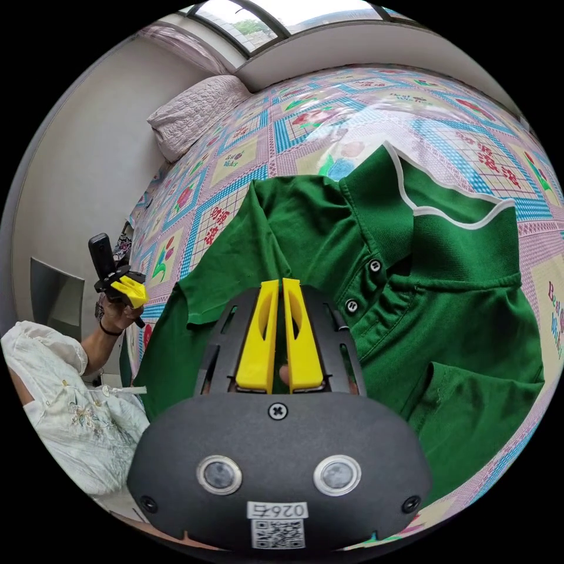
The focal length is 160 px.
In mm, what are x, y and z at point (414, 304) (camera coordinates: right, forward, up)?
(95, 95, -13)

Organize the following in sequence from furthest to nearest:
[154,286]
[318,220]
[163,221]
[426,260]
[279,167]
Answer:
[163,221]
[154,286]
[279,167]
[318,220]
[426,260]

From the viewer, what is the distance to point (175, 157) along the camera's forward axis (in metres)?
1.138

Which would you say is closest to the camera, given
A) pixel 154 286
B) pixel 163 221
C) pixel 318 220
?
pixel 318 220

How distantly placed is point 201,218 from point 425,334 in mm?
425

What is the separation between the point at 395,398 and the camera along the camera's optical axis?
0.284 ft

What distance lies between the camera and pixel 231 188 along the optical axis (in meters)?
0.309

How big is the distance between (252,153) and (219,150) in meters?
0.324

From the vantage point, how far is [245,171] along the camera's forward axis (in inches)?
12.10

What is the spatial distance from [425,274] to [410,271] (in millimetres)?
13

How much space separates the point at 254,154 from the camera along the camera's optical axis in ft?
1.042

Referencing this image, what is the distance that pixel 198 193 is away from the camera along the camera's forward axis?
0.411 meters

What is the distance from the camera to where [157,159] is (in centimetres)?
125.0

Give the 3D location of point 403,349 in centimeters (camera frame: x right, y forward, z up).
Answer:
(8.7, 9.4, -4.5)

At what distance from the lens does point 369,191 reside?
12.8 cm

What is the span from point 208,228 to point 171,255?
0.152 metres

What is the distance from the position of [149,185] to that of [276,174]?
2241 millimetres

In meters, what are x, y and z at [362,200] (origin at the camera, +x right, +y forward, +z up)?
(0.078, 0.136, 0.083)

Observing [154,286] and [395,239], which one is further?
[154,286]

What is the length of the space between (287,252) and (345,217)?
6.8 centimetres

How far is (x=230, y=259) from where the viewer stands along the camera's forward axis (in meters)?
0.205

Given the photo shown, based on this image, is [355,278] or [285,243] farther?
[285,243]

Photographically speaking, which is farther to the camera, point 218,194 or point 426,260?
point 218,194
